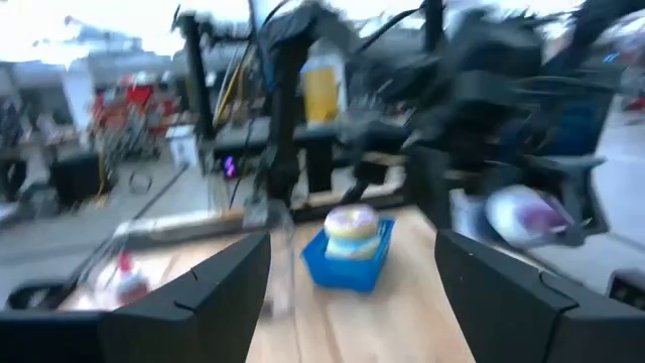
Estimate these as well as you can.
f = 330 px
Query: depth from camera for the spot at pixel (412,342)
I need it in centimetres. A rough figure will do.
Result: 37
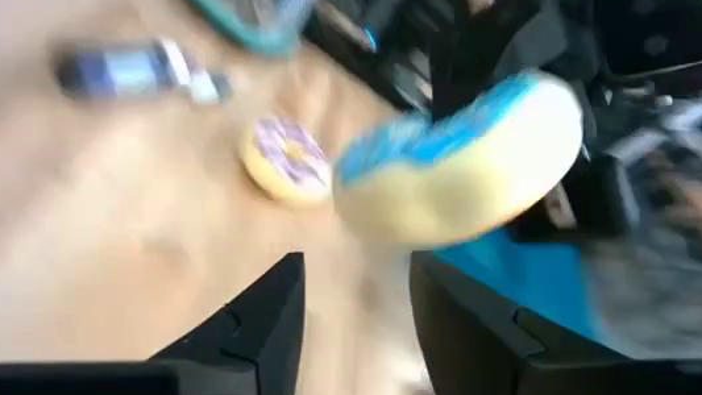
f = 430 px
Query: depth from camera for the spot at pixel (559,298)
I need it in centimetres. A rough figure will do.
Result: 50
